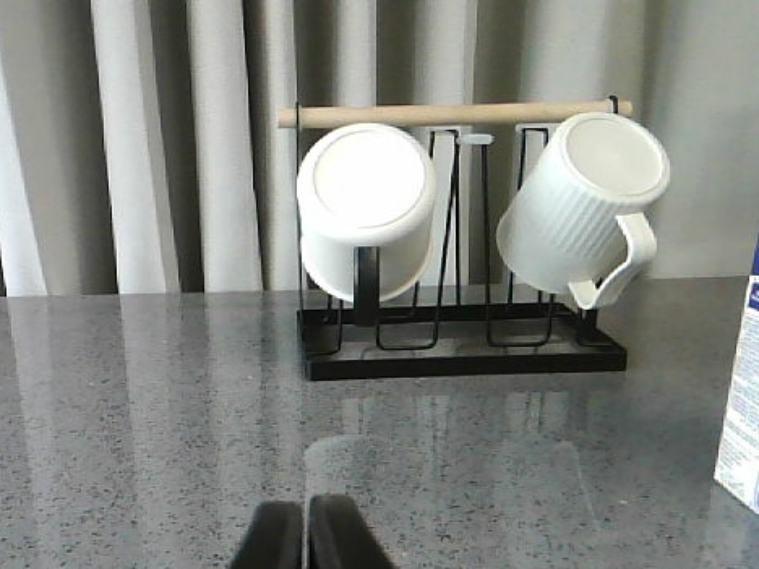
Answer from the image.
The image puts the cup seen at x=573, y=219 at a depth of 19.4 inches.
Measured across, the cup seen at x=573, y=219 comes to 3.6 inches.
